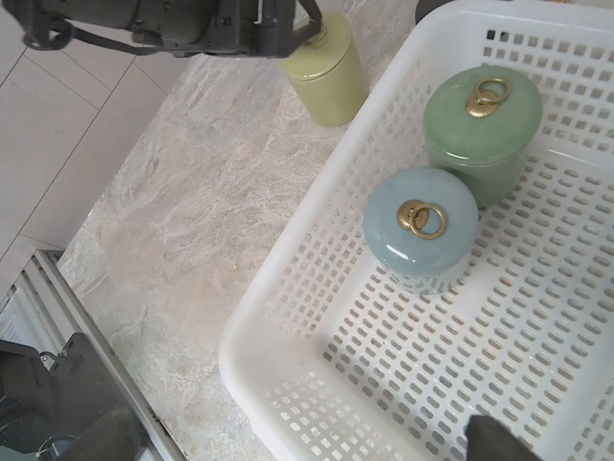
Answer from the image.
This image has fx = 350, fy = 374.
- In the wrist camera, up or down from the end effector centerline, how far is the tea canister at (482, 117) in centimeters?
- up: 4 cm
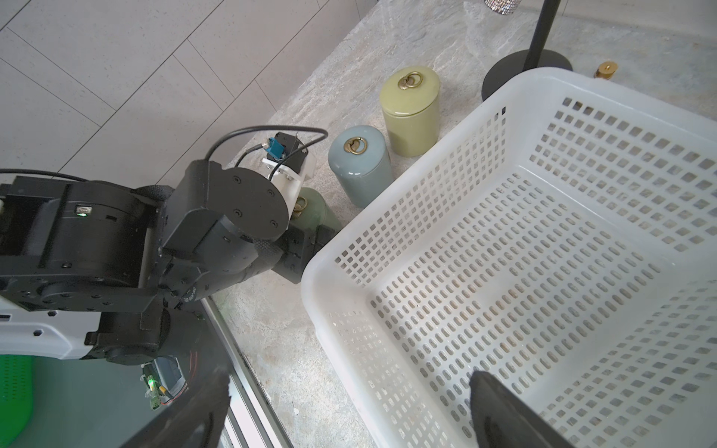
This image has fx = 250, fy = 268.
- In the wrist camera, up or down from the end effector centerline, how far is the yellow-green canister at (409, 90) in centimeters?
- up: 10 cm
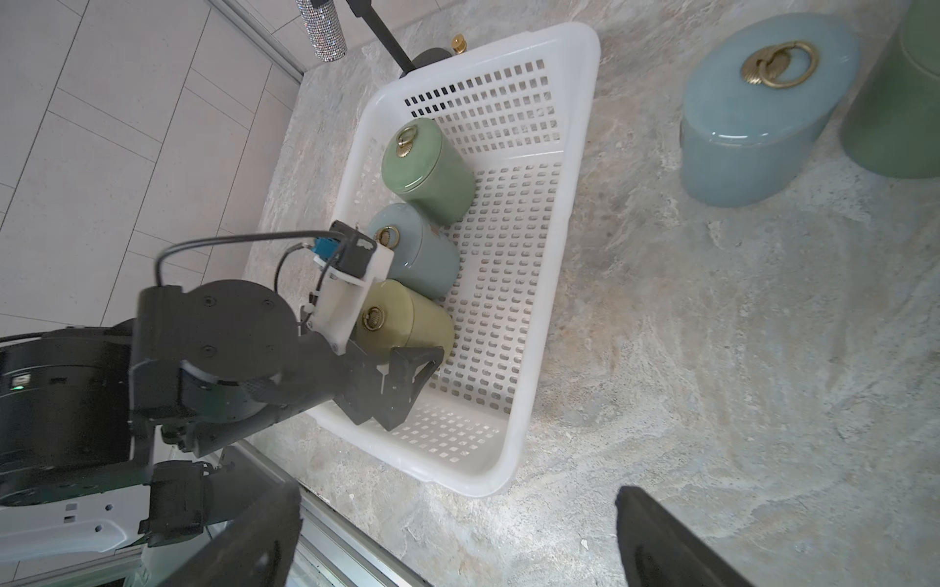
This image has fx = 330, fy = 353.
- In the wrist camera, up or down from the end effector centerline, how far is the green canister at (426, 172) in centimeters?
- up: 5 cm
